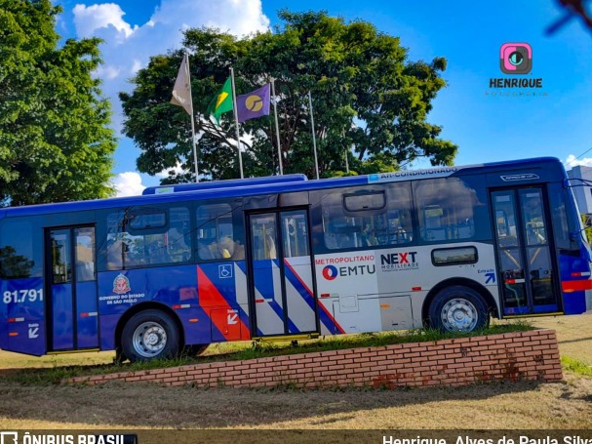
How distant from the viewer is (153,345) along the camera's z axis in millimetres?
10065

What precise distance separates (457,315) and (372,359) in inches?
76.4

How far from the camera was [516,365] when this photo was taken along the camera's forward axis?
334 inches

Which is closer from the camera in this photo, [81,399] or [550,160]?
[81,399]

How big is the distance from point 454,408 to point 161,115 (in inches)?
808

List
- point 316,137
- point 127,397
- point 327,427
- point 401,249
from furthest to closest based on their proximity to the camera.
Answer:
point 316,137 > point 401,249 > point 127,397 > point 327,427

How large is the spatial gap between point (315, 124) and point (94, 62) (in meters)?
9.64

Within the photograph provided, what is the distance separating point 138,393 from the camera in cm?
835

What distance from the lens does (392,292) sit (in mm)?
9684

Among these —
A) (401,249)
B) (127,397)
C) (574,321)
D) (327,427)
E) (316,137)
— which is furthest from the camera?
(316,137)

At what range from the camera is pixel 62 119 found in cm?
2040

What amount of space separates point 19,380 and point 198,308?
10.9 ft

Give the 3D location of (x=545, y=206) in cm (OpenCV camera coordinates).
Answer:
(428, -27, 972)

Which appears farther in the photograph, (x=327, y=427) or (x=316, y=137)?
(x=316, y=137)

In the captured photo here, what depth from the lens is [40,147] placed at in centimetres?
1908

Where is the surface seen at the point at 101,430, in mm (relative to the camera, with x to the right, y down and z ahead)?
(-2290, 2463, 6631)

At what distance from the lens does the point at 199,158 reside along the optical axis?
25.5m

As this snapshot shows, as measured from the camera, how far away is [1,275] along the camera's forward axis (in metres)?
10.4

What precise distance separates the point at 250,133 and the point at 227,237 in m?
15.8

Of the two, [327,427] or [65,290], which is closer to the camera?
[327,427]

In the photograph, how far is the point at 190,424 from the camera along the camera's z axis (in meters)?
6.90

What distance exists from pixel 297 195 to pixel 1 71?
1286 centimetres

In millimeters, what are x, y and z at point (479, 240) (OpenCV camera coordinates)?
(3125, 316, 9655)
